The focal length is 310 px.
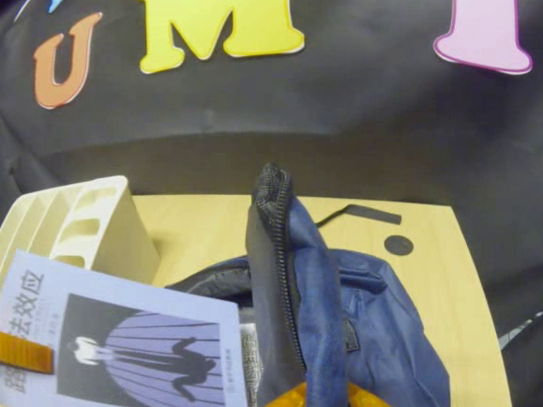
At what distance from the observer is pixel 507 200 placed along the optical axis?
0.531m

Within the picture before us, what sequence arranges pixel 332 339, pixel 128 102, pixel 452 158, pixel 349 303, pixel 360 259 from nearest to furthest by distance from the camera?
pixel 332 339
pixel 349 303
pixel 360 259
pixel 452 158
pixel 128 102

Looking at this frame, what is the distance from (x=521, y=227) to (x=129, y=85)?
97.5 centimetres

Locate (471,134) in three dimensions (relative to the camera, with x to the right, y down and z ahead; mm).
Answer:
(361, -175, 492)

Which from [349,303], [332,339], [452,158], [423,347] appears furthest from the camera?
[452,158]

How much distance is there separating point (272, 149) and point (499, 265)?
630mm

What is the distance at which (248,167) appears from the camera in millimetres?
678

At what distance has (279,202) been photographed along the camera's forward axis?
13.7 cm

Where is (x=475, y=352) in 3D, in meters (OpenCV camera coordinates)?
(0.293, 0.229, 0.325)

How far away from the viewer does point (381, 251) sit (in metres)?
0.532

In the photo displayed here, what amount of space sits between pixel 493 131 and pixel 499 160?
0.074 meters

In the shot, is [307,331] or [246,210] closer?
[307,331]

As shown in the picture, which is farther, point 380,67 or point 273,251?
point 380,67

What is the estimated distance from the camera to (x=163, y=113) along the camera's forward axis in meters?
0.644

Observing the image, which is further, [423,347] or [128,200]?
[128,200]

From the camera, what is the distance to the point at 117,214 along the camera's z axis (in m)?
0.445

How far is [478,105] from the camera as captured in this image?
0.452 m

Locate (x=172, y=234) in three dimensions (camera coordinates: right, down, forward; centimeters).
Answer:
(-21.8, 6.7, 65.3)

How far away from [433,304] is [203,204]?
0.560m

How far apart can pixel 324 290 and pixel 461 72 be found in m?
0.530

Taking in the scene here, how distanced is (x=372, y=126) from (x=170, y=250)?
1.568 feet

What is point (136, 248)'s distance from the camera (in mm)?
496

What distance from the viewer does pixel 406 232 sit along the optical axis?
573 mm
